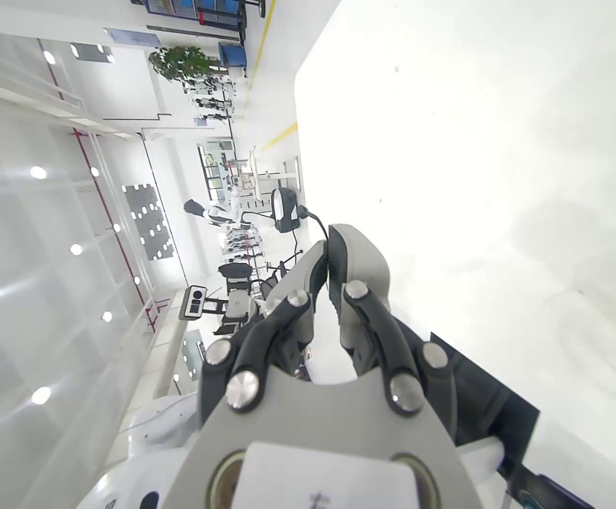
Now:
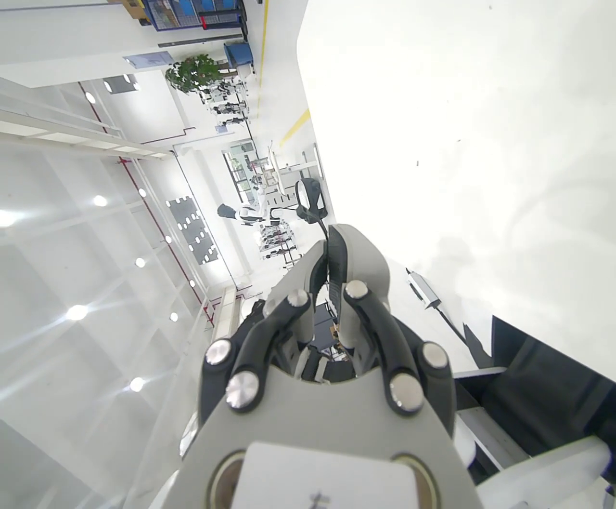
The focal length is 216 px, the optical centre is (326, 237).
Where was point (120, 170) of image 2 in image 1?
[71, 143]
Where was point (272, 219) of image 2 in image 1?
[243, 222]
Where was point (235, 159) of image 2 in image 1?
[210, 155]
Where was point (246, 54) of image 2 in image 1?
[240, 57]
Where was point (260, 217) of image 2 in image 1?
[230, 219]
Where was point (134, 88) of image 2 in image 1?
[106, 60]
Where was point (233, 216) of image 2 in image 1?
[200, 213]
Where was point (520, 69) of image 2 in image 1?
[448, 156]
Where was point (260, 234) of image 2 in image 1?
[225, 235]
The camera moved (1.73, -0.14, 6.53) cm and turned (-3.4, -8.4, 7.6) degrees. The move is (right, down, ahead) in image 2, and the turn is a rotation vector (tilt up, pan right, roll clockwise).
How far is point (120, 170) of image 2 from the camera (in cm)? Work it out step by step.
Match in image 1: (71, 143)
Lens distortion: small
Without the rotation = (71, 143) rotated by (3.4, 8.4, -7.6) degrees = (123, 171)
Shift in x = 123 - 120 = 3 px, too small to triangulate
Depth by eye ≈ 587.7 cm
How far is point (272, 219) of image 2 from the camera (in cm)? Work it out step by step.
Match in image 1: (243, 222)
Lens distortion: small
Without the rotation = (243, 222) rotated by (3.4, 8.4, -7.6) degrees = (275, 219)
Shift in x = 275 - 272 = 3 px, too small to triangulate
Depth by eye ≈ 322.1 cm
